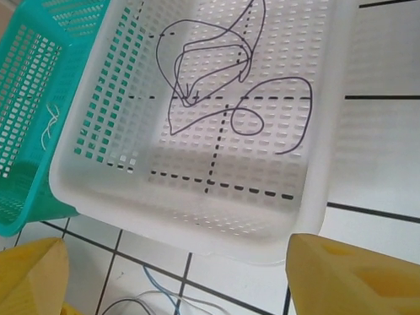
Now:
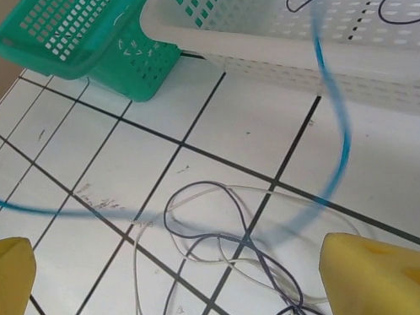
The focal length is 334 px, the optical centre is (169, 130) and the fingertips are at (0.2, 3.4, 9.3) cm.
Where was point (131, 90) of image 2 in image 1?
[66, 213]
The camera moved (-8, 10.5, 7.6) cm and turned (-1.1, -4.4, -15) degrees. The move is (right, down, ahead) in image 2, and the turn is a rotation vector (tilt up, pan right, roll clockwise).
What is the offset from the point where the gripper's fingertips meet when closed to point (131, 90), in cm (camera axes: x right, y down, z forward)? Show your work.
In image 1: (66, 213)
Lens distortion: small
With the camera's turn undone = (66, 213) rotated by (1.1, 4.4, 15) degrees = (77, 179)
Shift in y = 179 - 90 = 89 px
Pixels from centre = 179 - 130 = 49 px
Depth = (focal length * move down - pixels from centre * move ahead) / shift = (334 * 10.5 - 49 * 7.6) / 89 = (3507 - 372.4) / 89 = 3134.6 / 89 = 35.2 cm
Right of the camera = (x - centre x) * depth / focal length = (131 - 169) * 35.2 / 334 = -4.0 cm
Down from the camera = (y - centre y) * depth / focal length = (90 - 130) * 35.2 / 334 = -4.2 cm
Offset = (right, down, depth) - fingertips = (-4.0, -4.2, 35.2) - (0.2, 3.4, 9.3) = (-4.2, -7.6, 25.9) cm
Between the fingers? no
